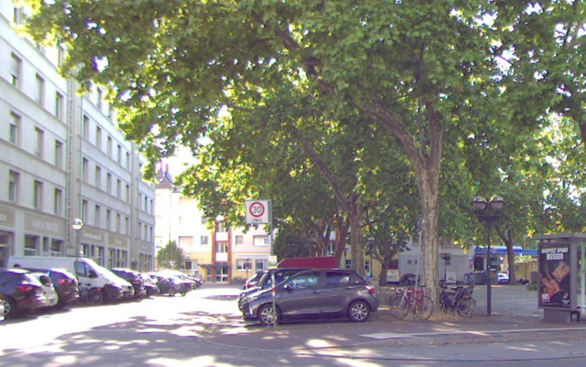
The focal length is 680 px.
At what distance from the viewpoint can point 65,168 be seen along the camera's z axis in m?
48.5

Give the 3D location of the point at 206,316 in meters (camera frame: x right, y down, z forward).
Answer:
(-2.63, 3.96, 21.27)

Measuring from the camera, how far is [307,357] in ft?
34.3

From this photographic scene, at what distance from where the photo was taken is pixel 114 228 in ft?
209

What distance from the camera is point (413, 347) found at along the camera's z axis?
39.5 ft

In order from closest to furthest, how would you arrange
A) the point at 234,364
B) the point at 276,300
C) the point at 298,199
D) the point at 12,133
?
the point at 234,364 < the point at 276,300 < the point at 12,133 < the point at 298,199

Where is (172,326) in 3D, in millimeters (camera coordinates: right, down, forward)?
(-3042, 3513, 17630)

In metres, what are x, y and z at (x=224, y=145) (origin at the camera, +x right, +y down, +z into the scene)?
(-3.63, -1.91, 38.11)

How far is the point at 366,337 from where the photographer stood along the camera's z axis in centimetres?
1333

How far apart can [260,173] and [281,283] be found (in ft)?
85.3

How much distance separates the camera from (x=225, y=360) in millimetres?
10237

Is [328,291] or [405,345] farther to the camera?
[328,291]

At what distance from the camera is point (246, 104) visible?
121 ft

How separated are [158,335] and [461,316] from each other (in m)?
8.52

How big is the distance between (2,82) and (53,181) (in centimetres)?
966

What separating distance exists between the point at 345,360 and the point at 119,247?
5980 cm

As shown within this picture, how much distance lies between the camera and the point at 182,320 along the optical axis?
64.4 feet

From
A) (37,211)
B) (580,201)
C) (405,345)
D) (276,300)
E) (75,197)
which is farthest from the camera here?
(580,201)

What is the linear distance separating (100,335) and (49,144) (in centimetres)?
3354

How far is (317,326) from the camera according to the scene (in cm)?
1527

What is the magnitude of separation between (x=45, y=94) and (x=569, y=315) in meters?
36.0

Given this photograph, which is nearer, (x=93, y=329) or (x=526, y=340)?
(x=526, y=340)

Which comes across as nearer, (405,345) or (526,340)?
(405,345)
